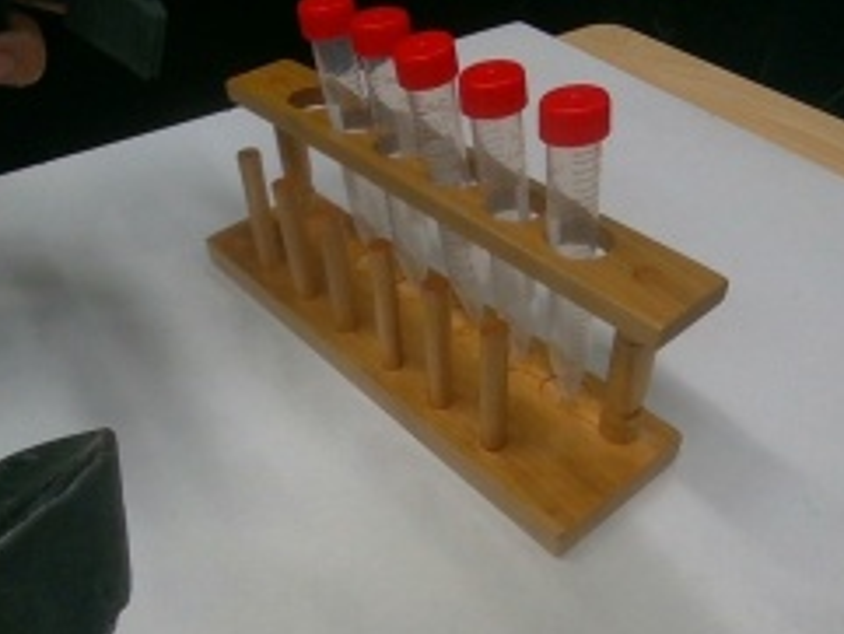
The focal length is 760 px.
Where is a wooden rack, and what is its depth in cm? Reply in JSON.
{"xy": [551, 453], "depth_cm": 27.8}
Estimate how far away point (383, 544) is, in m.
0.27
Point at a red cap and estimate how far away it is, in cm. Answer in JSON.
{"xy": [576, 103], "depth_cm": 21.5}
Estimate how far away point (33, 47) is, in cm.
26.8
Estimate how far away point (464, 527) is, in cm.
27.7
